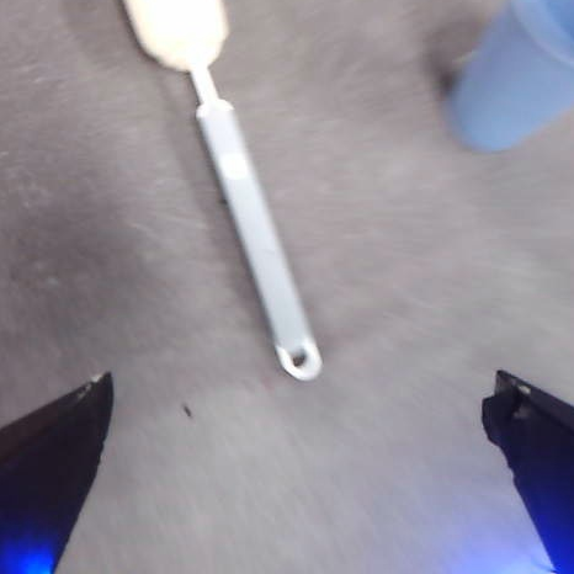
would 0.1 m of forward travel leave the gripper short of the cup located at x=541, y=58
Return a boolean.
True
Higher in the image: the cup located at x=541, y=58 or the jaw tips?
The cup located at x=541, y=58
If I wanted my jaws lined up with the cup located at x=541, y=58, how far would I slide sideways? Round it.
0.13 m right
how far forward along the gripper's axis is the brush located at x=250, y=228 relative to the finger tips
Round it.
0.19 m
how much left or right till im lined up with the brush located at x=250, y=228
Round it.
0.03 m left
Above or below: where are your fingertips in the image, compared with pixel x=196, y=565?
Above
